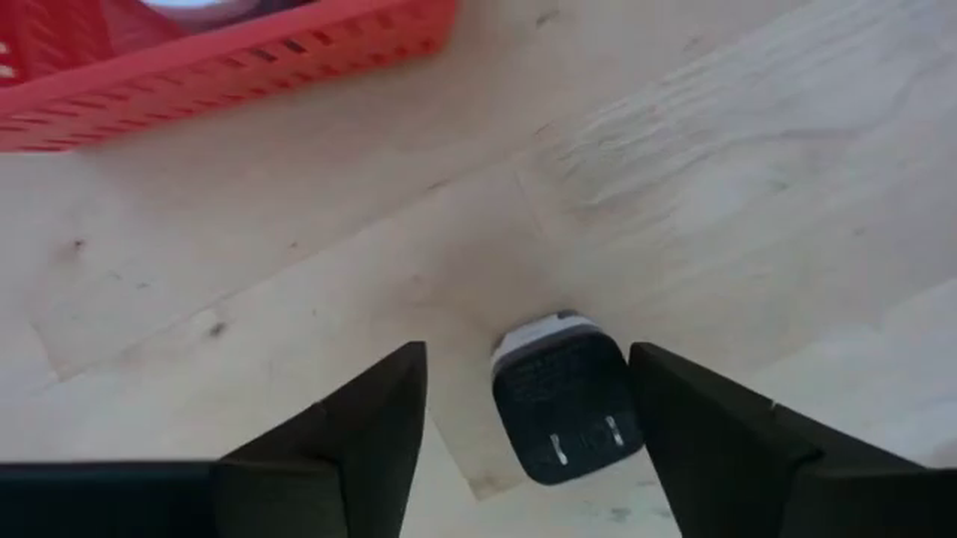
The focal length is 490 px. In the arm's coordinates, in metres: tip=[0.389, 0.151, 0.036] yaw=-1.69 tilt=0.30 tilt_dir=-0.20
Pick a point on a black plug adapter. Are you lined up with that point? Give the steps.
Black plug adapter: at (561, 401)
Going straight down, the gripper lands at: (525, 355)
Error right in the image ≈ 0.007 m
Error up in the image ≈ -0.010 m
Image right, in the arm's axes = (cos(yaw), sin(yaw)) = (cos(-1.69), sin(-1.69)) = (-0.119, -0.993)
Image up, in the arm's axes = (-sin(yaw), cos(yaw)) = (0.993, -0.119)
Move = error right × image right + error up × image up = 0.007 × (-0.119, -0.993) + (-0.010) × (0.993, -0.119) = (-0.011, -0.006) m
Goal = tip + move = (0.389, 0.151) + (-0.011, -0.006) = (0.378, 0.145) m
Distance to move = √((-0.011)² + (-0.006)²) = 0.013 m
Lined up (within 0.02 m)? 0.013 < 0.02, so yes
